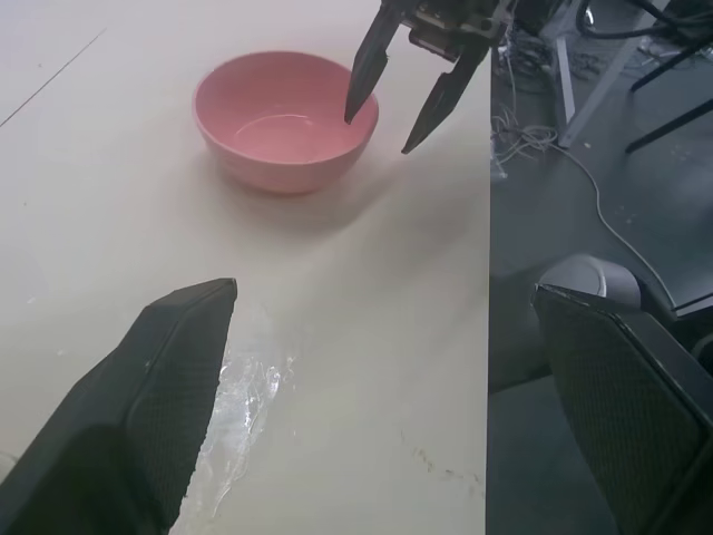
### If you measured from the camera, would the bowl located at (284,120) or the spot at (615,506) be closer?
The nearer one is the spot at (615,506).

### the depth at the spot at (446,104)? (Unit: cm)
Estimated at 26.3 cm.

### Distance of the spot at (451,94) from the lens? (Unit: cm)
Roughly 26.0 cm.

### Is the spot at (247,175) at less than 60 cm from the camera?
yep

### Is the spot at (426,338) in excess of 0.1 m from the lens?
yep

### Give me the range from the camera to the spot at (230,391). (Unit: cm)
23.5 cm, roughly.

